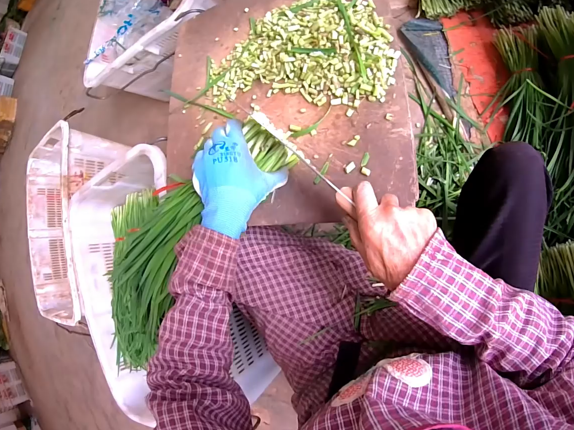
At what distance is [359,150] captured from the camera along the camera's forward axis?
367mm

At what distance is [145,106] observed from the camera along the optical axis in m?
1.081

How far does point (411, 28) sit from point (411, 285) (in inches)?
28.64

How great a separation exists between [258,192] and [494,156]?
301 millimetres

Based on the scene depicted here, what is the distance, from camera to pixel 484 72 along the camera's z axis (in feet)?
1.970

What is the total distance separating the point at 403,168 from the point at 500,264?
0.182m

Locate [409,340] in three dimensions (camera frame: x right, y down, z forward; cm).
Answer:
(17.4, 18.0, 38.7)

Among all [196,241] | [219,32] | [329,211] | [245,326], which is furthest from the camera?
[245,326]

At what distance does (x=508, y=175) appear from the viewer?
29.9 centimetres

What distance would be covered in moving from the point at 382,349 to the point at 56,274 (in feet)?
4.092

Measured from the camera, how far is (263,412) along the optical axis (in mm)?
856

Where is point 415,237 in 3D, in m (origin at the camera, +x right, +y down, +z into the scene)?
(0.114, 0.020, 0.257)

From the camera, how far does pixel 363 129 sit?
36.4cm

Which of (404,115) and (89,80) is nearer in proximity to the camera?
(404,115)

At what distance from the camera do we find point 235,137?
1.148 ft

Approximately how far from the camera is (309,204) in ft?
1.323

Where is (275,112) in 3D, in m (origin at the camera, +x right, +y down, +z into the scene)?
(-0.018, -0.148, 0.426)

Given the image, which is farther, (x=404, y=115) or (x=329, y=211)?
(x=329, y=211)

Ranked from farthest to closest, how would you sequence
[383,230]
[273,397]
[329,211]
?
[273,397] → [329,211] → [383,230]

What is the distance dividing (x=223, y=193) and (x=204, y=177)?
1.48 inches

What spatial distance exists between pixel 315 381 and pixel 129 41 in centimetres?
104.5

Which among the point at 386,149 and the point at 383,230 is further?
the point at 386,149

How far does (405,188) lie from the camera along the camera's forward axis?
34.2 cm
